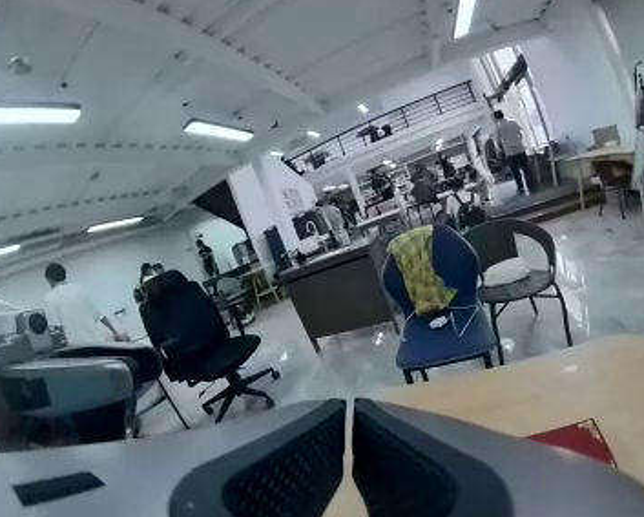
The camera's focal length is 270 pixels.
The camera's distance to the spot at (216, 391) comes out to 2.16 metres.
Along the camera's viewing axis, the spot at (345, 11) is 2.20 metres out.
Comparing how far the book seen at (577, 441) and the spot at (230, 351) are from the camera, the farther is the spot at (230, 351).
Between the spot at (303, 289) and the spot at (575, 377), the one lying at greater depth is the spot at (303, 289).
The distance between the lens and the spot at (263, 400) is 1.87 metres.
Seen from the camera, the spot at (137, 238) lies at a depth of 4.71 metres.
